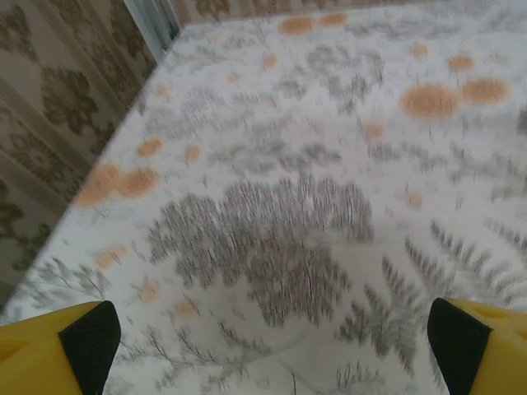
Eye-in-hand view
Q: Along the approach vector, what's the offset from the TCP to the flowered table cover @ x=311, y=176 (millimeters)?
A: Moving straight along its axis, the tool tip reaches the level of the flowered table cover @ x=311, y=176 after 147 millimeters.
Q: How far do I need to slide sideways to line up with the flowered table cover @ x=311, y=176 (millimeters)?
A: The TCP must translate sideways to align with the flowered table cover @ x=311, y=176, by 30 millimeters to the right.
